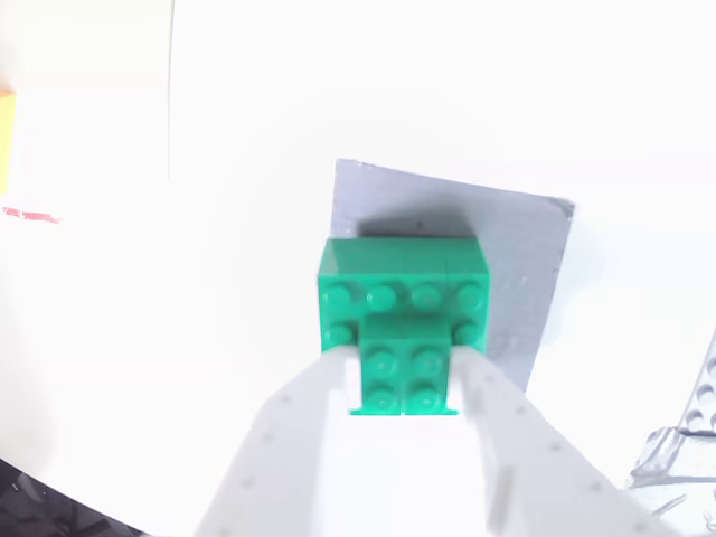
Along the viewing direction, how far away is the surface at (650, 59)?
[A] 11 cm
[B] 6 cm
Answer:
A
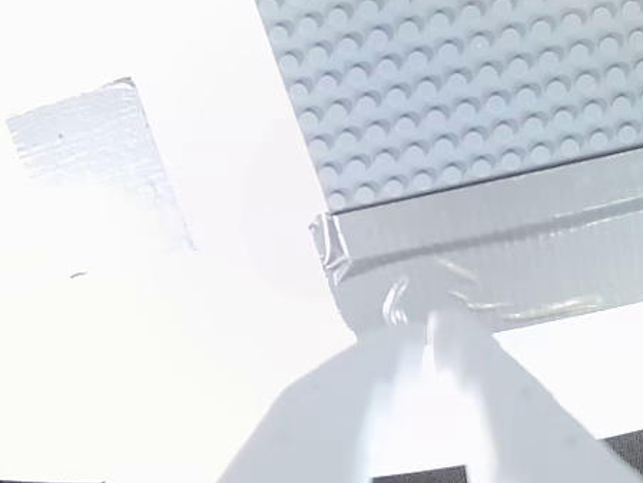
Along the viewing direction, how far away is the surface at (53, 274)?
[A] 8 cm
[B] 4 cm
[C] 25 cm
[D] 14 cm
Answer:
C
